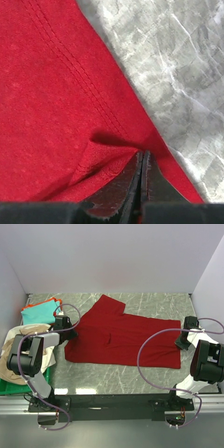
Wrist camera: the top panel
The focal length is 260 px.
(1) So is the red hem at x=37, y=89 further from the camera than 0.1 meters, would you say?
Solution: yes
